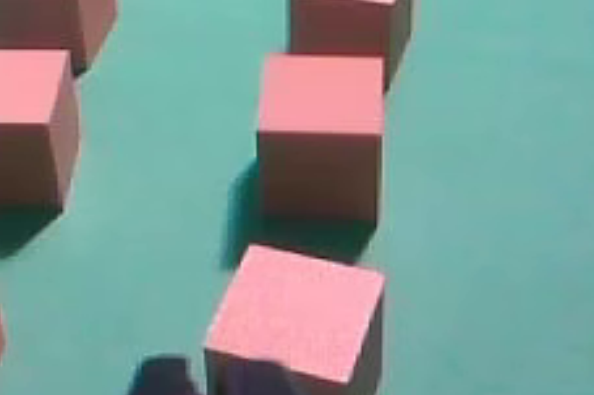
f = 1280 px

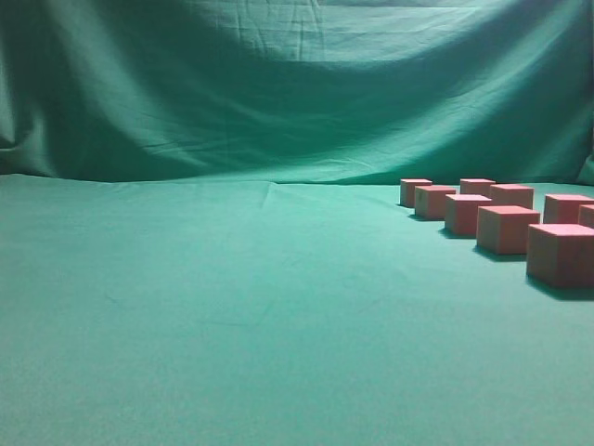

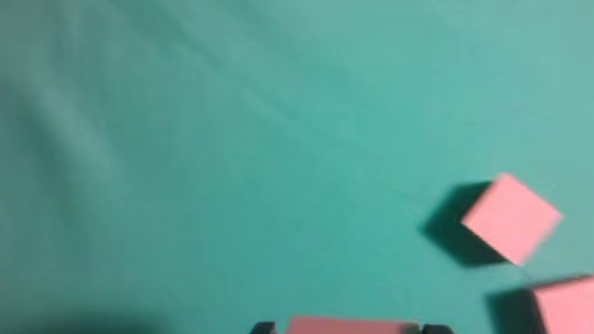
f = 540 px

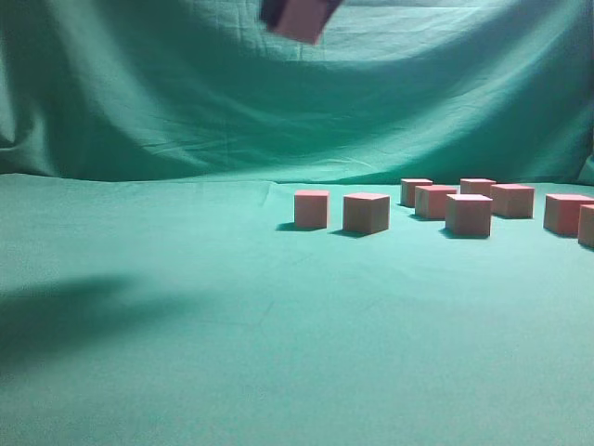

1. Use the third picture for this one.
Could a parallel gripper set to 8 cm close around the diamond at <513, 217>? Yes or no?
Yes.
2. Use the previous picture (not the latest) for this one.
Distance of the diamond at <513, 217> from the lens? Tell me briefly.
Roughly 23.7 cm.
